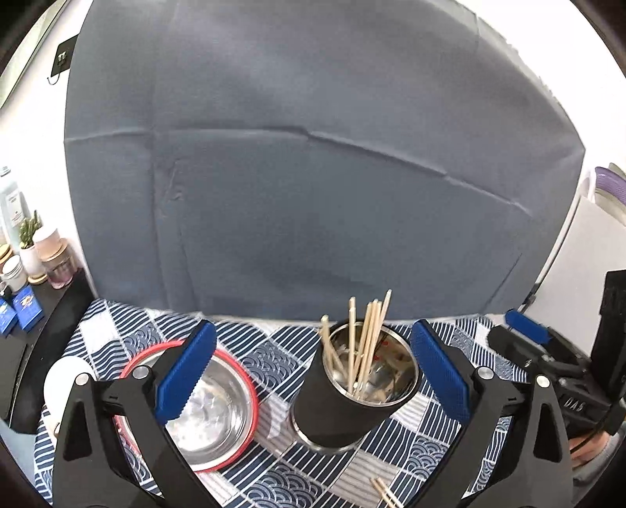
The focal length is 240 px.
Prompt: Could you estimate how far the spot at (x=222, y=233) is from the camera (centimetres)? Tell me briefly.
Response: Estimated at 31.2 centimetres.

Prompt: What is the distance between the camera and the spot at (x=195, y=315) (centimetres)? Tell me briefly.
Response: It's roughly 38.6 centimetres from the lens.

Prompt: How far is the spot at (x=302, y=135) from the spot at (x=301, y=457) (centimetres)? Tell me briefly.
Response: Estimated: 40.1 centimetres.

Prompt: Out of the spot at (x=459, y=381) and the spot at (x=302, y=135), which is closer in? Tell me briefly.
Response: The spot at (x=459, y=381) sits closer.

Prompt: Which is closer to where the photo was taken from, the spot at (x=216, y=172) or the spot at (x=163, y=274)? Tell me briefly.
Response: That would be the spot at (x=216, y=172).

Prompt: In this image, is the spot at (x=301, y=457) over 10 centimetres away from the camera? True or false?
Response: true

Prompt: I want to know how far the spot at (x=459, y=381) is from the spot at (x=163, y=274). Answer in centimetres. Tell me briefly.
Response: Just about 39.7 centimetres.

